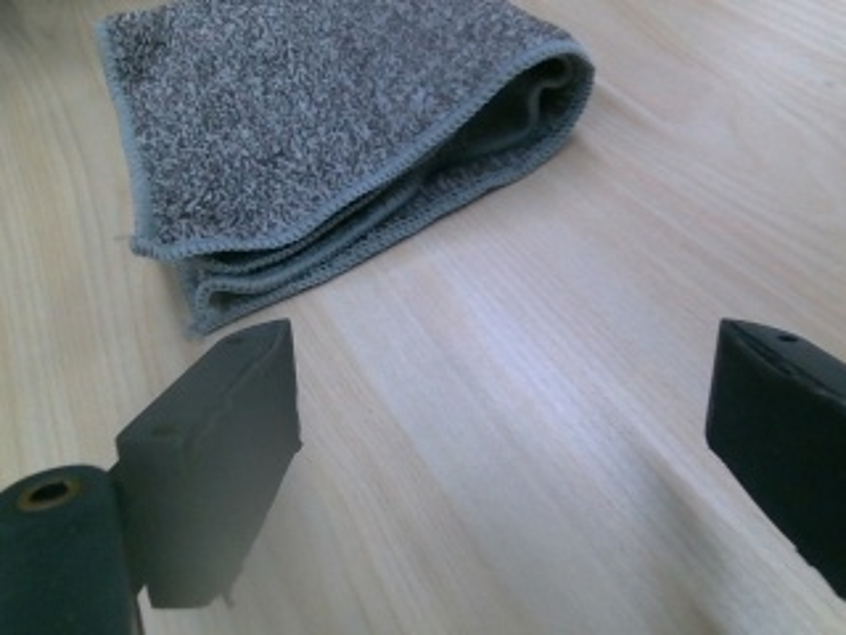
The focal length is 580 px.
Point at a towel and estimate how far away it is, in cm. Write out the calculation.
Pixel: (329, 117)
Opposite edges: (132, 176), (585, 101)
Span in pixels = √((585 − 132)² + (176 − 101)²) = 459 px
Real span ≈ 13.9 cm
Distance from the camera = focal length × real span / span in pixels = 580 × 13.9 / 459 = 17.6 cm
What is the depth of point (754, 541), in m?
0.115
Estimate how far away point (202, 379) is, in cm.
7.6
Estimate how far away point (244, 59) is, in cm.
20.1
